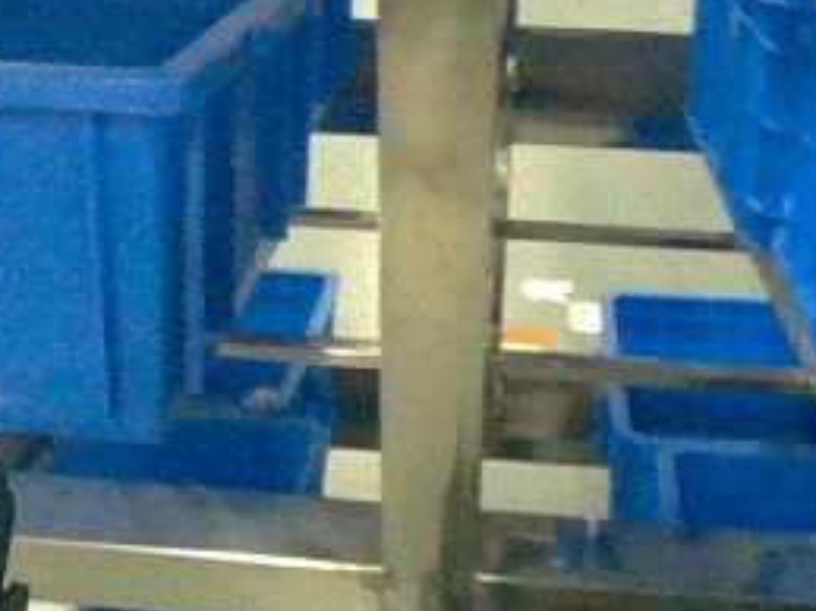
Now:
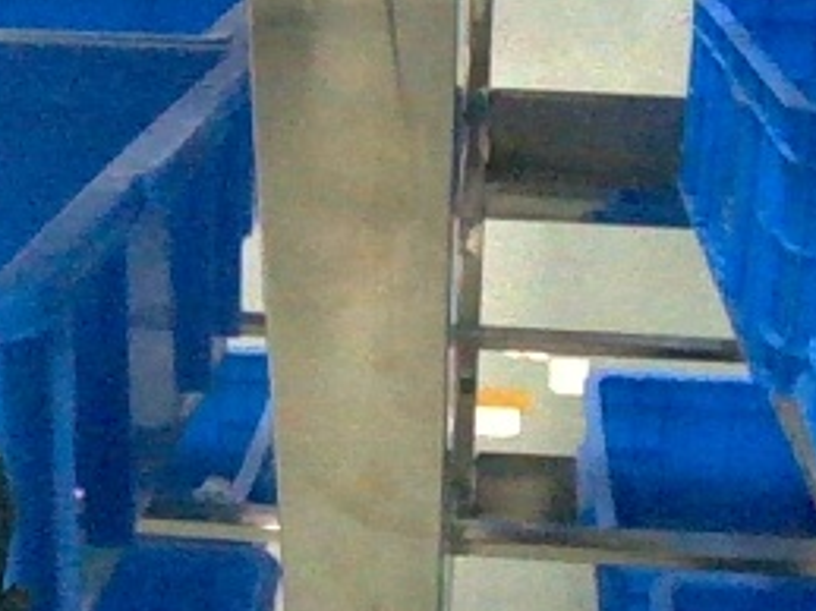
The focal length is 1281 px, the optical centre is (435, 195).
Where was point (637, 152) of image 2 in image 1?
[648, 83]
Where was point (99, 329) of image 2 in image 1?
[217, 139]
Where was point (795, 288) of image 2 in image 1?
[774, 160]
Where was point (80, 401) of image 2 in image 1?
[204, 192]
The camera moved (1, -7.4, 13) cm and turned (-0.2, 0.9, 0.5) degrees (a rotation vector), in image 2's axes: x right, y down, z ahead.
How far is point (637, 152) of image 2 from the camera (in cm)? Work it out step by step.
Match in image 1: (648, 83)
Lens distortion: small
With the camera's turn undone = (648, 83) rotated by (0.2, -0.9, -0.5) degrees = (626, 77)
Shift in y = 77 - 152 = -75 px
Pixels from centre = 77 - 195 = -118 px
Depth = (focal length * move down - pixels from centre * move ahead) / shift = (1281 * (-7.4) - (-118) * 13) / (-75) = (-9479.4 - (-1534)) / (-75) = -7945.4 / (-75) = 105.9 cm
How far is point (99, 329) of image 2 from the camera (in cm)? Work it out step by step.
Match in image 1: (217, 139)
Lens distortion: small
With the camera's turn undone = (217, 139) rotated by (0.2, -0.9, -0.5) degrees = (196, 136)
Shift in y = 136 - 329 = -193 px
Pixels from centre = 136 - 195 = -59 px
Depth = (focal length * move down - pixels from centre * move ahead) / shift = (1281 * (-7.4) - (-59) * 13) / (-193) = (-9479.4 - (-767)) / (-193) = -8712.4 / (-193) = 45.1 cm
